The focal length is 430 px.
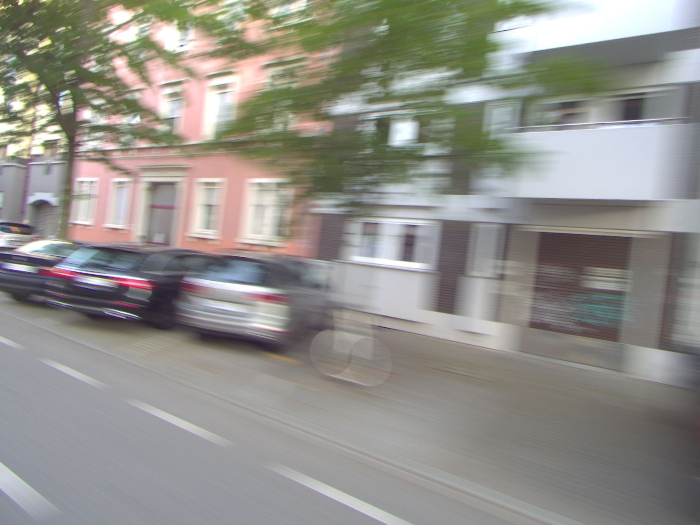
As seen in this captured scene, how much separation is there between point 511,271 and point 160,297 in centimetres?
726

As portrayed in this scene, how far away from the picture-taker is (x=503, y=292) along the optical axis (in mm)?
9827

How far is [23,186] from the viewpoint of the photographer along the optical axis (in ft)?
83.0

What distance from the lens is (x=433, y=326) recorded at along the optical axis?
10617mm

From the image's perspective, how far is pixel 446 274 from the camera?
10.5m

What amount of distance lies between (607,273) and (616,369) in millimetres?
1869

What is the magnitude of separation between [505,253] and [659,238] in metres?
2.95

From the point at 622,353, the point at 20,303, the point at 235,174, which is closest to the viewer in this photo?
the point at 622,353

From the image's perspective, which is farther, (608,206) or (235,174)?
(235,174)

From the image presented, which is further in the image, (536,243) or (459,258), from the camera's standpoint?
(459,258)

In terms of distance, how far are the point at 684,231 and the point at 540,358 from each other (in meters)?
3.60

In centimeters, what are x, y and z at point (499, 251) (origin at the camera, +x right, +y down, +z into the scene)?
(346, -24, 985)

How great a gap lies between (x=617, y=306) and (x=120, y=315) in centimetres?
922

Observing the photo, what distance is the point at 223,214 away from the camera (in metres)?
15.1

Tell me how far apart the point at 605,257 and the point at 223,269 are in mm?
7540

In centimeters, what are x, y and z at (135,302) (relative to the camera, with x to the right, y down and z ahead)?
(-338, 62, 695)

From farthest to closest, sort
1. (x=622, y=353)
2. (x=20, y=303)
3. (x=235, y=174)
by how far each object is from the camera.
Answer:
(x=235, y=174), (x=20, y=303), (x=622, y=353)

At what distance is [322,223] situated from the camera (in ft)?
41.7

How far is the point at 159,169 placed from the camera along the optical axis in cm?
1723

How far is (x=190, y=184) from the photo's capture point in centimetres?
1618

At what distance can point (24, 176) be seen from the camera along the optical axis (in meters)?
25.3

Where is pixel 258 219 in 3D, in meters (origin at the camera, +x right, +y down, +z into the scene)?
(-3.11, -1.41, 14.91)

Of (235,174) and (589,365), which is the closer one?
(589,365)
